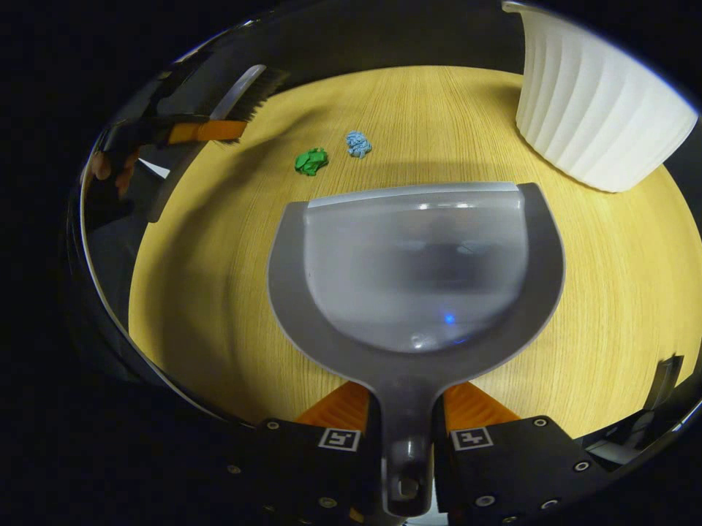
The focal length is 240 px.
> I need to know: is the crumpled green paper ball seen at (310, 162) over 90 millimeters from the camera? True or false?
true
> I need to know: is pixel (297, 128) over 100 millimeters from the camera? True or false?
true
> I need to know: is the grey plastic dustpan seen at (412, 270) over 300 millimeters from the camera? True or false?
false
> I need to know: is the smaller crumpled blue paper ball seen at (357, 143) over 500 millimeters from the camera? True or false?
false
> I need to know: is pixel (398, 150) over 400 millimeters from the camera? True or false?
false
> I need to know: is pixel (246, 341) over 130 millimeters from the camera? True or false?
true
